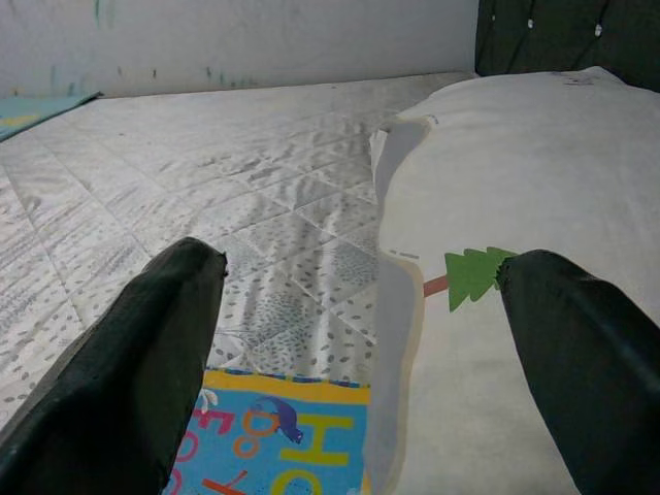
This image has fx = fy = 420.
The book seen at (x=290, y=438) has a depth from the camera of 30 centimetres.
The camera is separated from point (x=55, y=147) by 96 centimetres.
Relative to the camera, point (x=398, y=254) sits at a depth of 30 centimetres.
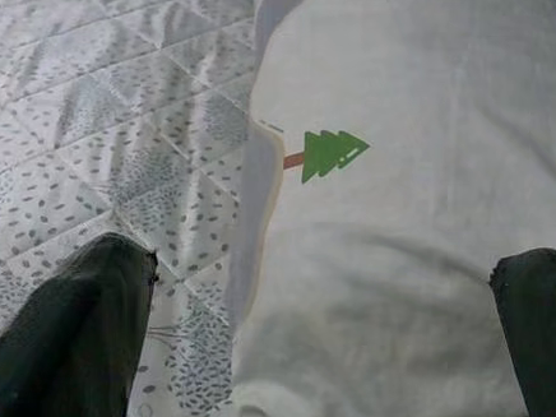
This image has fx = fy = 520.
The soft pillow seen at (x=449, y=168) has a depth from the camera of 31 centimetres.
The camera is separated from point (x=510, y=285) by 10 centimetres.
Relative to the camera, point (x=240, y=406) sits at a depth of 35 centimetres.
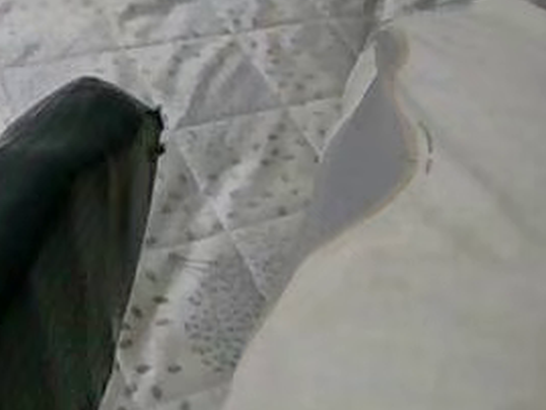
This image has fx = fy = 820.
The pillow seen at (x=528, y=321) has a depth from the camera of 34 centimetres.
The camera is separated from point (x=96, y=100) by 9 centimetres.
Relative to the camera, point (x=191, y=400) sits at a depth of 49 centimetres.
